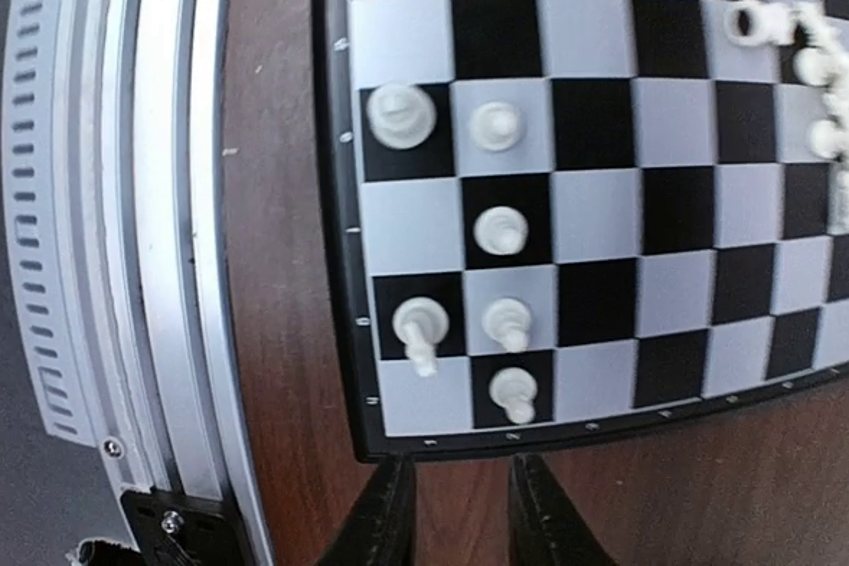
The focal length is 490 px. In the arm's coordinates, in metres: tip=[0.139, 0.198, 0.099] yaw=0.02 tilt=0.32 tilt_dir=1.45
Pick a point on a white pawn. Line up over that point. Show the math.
White pawn: at (512, 389)
Where the gripper would land: (451, 351)
Error right in the image ≈ 0.021 m
Error up in the image ≈ -0.012 m
Image right, in the arm's axes = (cos(yaw), sin(yaw)) = (cos(0.02), sin(0.02)) = (1.000, 0.020)
Image up, in the arm's axes = (-sin(yaw), cos(yaw)) = (-0.020, 1.000)
Move = error right × image right + error up × image up = 0.021 × (1.000, 0.020) + (-0.012) × (-0.020, 1.000) = (0.021, -0.012) m
Target = tip + move = (0.139, 0.198) + (0.021, -0.012) = (0.160, 0.186) m
Distance to move = √(0.021² + (-0.012)²) = 0.024 m
Lined up already (within 0.02 m)? 0.024 ≥ 0.02, so no
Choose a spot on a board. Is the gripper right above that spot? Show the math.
Board: at (688, 278)
Where the gripper would land: (451, 351)
Error right in the image ≈ 0.089 m
Error up in the image ≈ 0.022 m
Image right, in the arm's axes = (cos(yaw), sin(yaw)) = (cos(0.02), sin(0.02)) = (1.000, 0.020)
Image up, in the arm's axes = (-sin(yaw), cos(yaw)) = (-0.020, 1.000)
Move = error right × image right + error up × image up = 0.089 × (1.000, 0.020) + 0.022 × (-0.020, 1.000) = (0.089, 0.024) m
Target = tip + move = (0.139, 0.198) + (0.089, 0.024) = (0.228, 0.222) m
Distance to move = √(0.089² + 0.024²) = 0.092 m
Lined up (within 0.02 m)? 0.092 ≥ 0.02, so no
